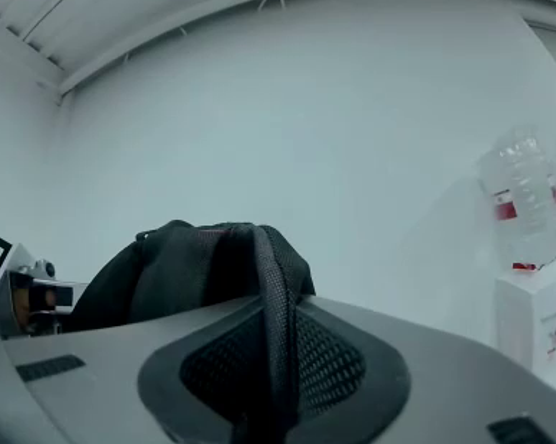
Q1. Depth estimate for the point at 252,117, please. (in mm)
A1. I'd estimate 919 mm.

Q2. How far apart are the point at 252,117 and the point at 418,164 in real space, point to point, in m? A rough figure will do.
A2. It's about 0.76 m.

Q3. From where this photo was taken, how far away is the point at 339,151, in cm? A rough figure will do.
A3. It's about 83 cm away.

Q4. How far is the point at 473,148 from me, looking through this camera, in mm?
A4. Approximately 708 mm.

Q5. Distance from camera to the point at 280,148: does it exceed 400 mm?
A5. Yes

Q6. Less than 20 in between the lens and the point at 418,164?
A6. No

